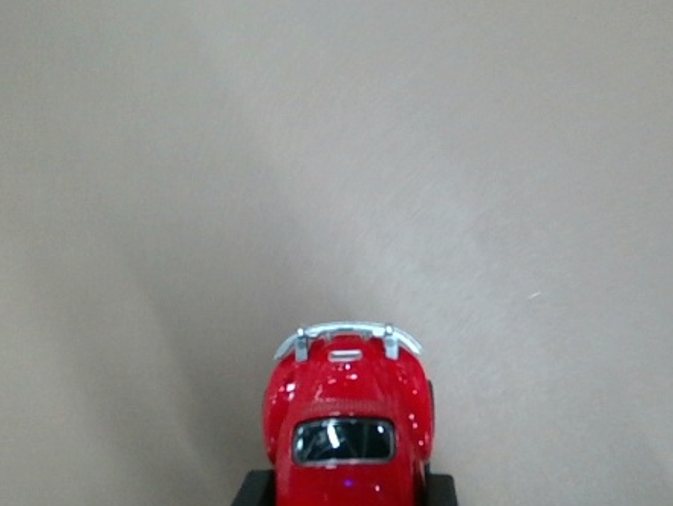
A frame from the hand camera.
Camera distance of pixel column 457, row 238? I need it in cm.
23cm
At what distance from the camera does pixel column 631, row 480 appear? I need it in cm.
22cm
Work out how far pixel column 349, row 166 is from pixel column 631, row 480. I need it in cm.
17cm
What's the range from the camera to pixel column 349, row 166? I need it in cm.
24cm
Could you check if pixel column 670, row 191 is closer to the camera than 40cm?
yes
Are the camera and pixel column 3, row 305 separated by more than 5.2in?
yes
